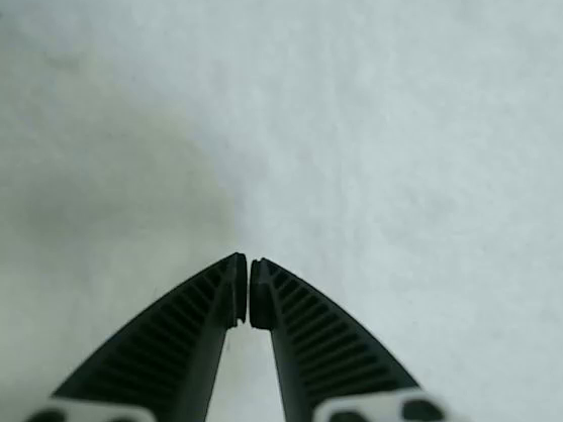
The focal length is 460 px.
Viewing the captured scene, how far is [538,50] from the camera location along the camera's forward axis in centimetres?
12.1

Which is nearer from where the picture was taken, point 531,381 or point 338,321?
point 338,321

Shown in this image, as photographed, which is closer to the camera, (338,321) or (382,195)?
(338,321)

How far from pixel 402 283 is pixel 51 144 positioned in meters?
0.112

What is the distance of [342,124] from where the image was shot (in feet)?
0.415

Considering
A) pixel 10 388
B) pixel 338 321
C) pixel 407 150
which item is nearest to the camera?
pixel 338 321

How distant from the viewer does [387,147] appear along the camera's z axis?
0.424 ft

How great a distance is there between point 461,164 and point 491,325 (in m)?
0.058

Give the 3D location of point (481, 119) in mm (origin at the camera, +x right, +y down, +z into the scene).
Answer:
(54, -25, 127)

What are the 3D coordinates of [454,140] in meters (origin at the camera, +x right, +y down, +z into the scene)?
(0.048, -0.019, 0.129)

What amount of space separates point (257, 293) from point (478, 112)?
7.7 cm

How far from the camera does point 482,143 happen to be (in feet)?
0.426

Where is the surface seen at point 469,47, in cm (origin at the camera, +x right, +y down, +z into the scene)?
(4.8, -4.2, 12.0)

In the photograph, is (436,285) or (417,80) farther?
(436,285)

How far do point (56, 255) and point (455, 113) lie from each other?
12.3cm

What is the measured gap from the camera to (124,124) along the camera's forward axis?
12.4 cm

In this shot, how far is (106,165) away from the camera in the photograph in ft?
0.421

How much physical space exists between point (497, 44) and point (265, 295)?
8.8cm

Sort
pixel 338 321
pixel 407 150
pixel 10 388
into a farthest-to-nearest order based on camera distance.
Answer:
pixel 10 388, pixel 407 150, pixel 338 321

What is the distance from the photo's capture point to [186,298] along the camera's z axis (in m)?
0.109

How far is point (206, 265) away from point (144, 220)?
23mm

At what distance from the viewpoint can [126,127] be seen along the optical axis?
12.5 centimetres

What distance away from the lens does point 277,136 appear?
0.127m
